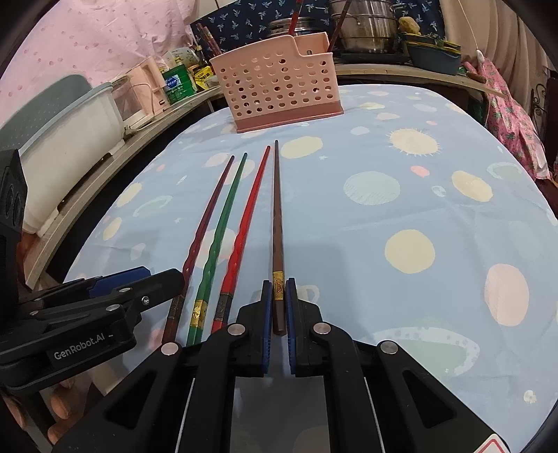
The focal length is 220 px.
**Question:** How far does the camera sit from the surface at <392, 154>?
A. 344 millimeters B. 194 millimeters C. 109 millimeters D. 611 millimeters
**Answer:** B

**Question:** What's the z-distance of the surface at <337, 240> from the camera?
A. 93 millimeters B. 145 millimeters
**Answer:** B

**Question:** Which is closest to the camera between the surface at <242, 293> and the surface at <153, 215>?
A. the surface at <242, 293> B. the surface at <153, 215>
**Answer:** A

